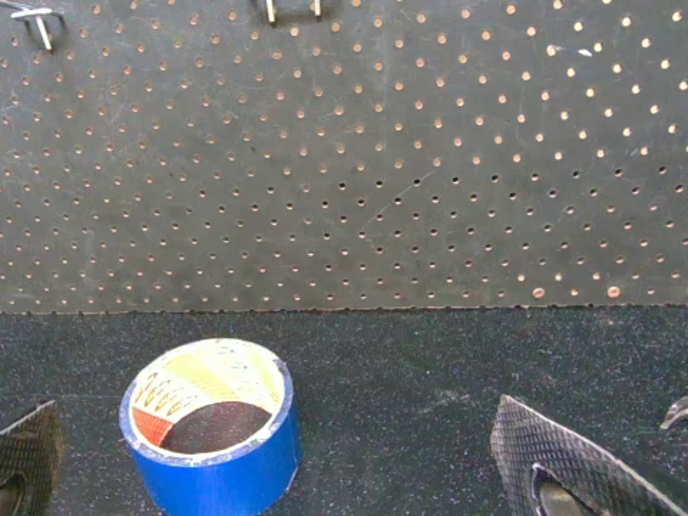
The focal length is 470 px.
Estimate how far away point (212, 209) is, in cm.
35.3
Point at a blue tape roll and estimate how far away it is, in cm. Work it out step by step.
Pixel: (231, 480)
Opposite edges: (126, 439), (296, 419)
Size in the image = √((296 − 126)² + (439 − 419)²) = 171 px
True size ≈ 8.4 cm
Distance from the camera = focal length × true size / size in the image = 470 × 8.4 / 171 = 23.1 cm
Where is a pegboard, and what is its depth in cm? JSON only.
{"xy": [410, 152], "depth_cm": 31.2}
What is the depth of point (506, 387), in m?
0.288
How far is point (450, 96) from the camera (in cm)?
29.4
